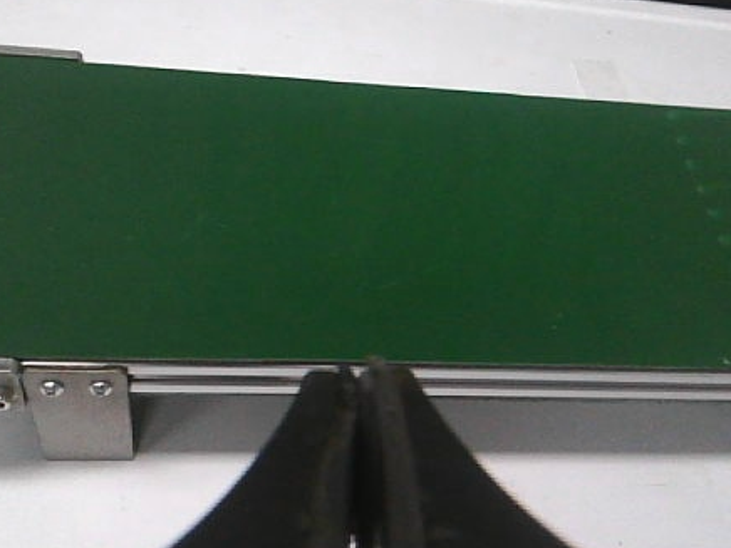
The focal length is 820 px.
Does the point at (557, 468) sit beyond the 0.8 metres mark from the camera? No.
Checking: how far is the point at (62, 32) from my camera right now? 46.6 centimetres.
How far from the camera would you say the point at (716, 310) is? 33.2 centimetres.
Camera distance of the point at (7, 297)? 28.4 centimetres.
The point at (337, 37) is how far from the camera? 50.5 centimetres.
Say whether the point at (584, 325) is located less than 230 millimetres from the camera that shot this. No.
